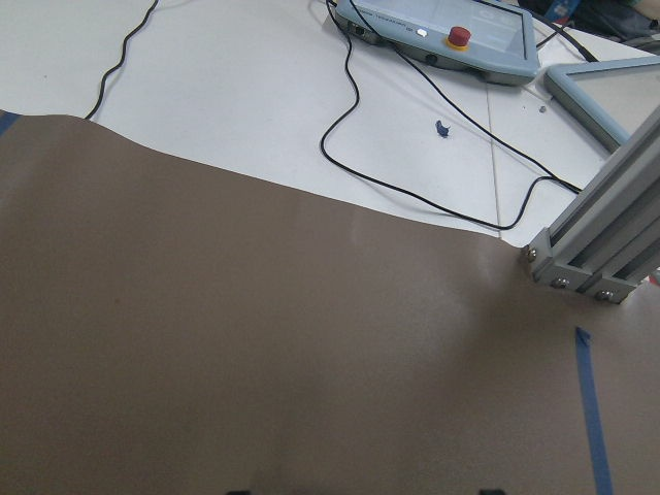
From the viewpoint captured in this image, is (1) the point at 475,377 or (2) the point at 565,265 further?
(2) the point at 565,265

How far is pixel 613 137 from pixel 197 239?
0.58 meters

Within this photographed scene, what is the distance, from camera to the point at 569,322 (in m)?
0.32

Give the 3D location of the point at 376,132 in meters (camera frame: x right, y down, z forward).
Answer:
(0.055, -0.139, 0.568)

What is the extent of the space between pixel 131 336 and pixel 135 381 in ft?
0.08

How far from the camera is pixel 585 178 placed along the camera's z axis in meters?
0.60

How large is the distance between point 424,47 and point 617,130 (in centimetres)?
28.0

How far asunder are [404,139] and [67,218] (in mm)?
394

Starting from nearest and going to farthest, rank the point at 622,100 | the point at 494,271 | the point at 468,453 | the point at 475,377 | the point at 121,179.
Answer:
the point at 468,453 → the point at 475,377 → the point at 121,179 → the point at 494,271 → the point at 622,100

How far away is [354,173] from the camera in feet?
1.69

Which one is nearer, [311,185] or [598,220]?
[598,220]

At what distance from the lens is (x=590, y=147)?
2.119 feet

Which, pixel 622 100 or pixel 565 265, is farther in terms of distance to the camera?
pixel 622 100

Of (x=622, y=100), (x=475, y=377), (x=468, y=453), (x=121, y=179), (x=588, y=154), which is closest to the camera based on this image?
(x=468, y=453)

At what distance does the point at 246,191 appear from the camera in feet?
1.06

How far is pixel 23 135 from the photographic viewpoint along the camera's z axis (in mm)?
310

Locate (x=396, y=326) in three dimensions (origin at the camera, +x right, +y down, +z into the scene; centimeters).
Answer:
(3.9, 4.6, 28.7)

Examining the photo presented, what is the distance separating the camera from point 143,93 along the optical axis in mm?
519

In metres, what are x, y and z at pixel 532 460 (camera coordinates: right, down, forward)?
(0.108, 0.113, 0.256)

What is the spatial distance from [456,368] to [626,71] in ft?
2.39

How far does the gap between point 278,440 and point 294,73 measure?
0.49 meters

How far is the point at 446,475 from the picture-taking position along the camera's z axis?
24.2 centimetres

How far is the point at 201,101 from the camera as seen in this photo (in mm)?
532
